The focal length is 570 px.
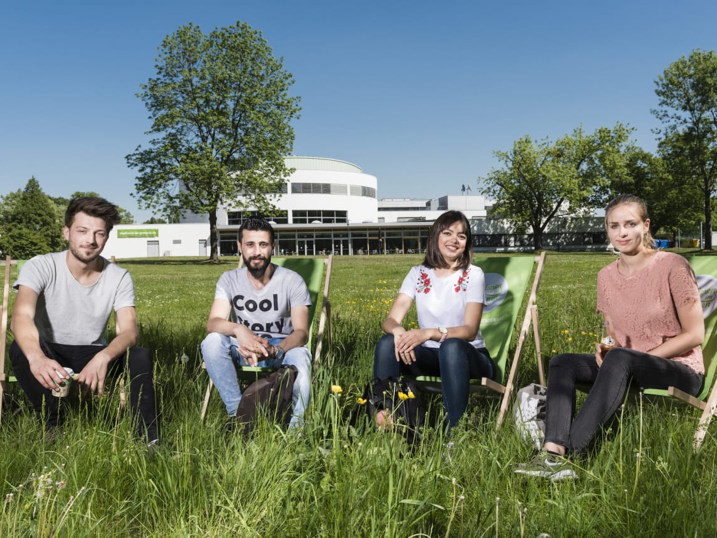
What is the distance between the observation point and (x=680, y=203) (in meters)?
40.8

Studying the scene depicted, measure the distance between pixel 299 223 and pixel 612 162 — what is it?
29.1 m

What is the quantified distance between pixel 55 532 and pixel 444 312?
2.20 m

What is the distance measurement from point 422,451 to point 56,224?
61.3 m

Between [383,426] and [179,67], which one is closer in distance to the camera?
[383,426]

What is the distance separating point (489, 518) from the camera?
1878mm

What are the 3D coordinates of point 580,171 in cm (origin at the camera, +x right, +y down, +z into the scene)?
(1815, -794, 4594)

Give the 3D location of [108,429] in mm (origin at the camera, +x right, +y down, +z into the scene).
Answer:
(-1068, 688, 2451)

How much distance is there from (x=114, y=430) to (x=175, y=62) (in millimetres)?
29601

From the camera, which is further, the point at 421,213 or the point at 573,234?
the point at 421,213

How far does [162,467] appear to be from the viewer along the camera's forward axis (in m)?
2.09

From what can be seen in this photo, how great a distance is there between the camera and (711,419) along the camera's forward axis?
248 cm

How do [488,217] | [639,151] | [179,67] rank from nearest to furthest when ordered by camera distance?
[179,67] → [639,151] → [488,217]

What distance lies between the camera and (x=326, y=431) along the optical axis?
2212mm

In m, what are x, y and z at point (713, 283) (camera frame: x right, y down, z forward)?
(1.97, 0.08, 3.10)

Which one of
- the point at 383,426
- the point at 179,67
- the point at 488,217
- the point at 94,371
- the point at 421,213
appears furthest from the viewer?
the point at 421,213

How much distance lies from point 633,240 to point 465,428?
1257mm

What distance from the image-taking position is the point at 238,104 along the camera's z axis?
2904 centimetres

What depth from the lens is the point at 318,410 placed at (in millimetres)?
2415

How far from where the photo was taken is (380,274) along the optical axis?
58.5ft

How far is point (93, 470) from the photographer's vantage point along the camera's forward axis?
6.69ft

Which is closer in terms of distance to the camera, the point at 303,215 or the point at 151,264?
the point at 151,264

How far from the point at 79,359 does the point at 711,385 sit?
3540 mm
